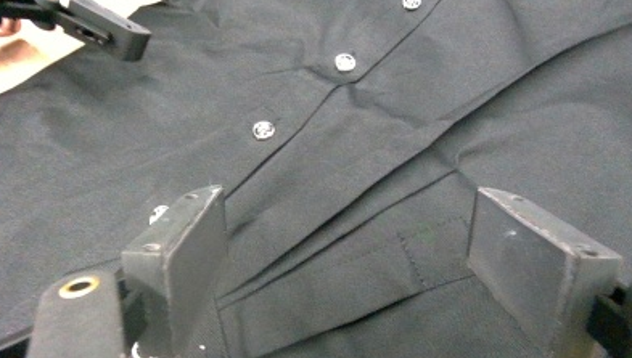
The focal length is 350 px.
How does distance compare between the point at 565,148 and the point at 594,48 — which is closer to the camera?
the point at 565,148

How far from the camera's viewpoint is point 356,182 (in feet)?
0.504

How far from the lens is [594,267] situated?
0.064 m

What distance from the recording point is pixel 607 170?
0.482 feet

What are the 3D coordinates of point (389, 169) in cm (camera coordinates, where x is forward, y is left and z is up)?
(15.5, -3.3, 0.4)

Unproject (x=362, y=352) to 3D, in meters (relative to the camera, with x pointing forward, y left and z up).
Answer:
(0.119, -0.016, -0.060)

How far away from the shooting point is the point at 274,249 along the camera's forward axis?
0.458 feet

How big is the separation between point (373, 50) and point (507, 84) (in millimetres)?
75

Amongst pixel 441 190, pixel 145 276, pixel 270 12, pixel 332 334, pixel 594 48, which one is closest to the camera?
pixel 145 276

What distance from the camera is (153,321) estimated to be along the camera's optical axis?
0.223 feet

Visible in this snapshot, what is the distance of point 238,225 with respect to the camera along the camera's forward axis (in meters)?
0.148

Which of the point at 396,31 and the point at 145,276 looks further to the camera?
the point at 396,31

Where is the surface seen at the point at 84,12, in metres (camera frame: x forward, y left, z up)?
(0.185, 0.123, 0.089)

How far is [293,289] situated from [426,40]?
0.532 ft

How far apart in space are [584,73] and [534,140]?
2.37 inches

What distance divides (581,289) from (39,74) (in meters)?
0.304

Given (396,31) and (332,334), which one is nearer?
(332,334)

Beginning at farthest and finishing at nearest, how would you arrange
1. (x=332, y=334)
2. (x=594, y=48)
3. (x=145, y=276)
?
(x=594, y=48) > (x=332, y=334) > (x=145, y=276)

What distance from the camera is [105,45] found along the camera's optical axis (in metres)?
0.197

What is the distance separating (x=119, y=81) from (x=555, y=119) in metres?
0.245

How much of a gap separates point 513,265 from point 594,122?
0.411 feet

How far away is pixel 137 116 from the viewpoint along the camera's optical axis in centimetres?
20.0

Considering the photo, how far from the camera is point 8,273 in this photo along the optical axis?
0.150 m
